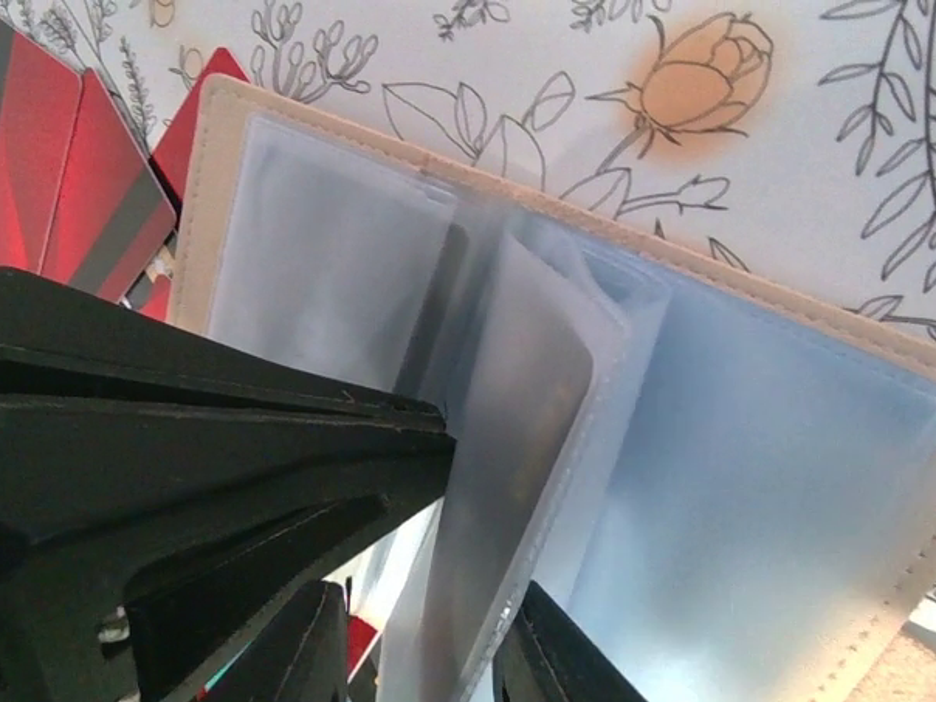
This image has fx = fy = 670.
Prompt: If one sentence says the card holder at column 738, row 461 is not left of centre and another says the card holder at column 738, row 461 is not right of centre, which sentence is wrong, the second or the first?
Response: the second

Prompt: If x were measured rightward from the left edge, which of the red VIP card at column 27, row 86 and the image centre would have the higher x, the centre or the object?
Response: the centre

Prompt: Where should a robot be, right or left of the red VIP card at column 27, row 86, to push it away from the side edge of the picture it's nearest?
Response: left

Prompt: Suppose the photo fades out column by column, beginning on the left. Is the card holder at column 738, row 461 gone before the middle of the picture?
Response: no

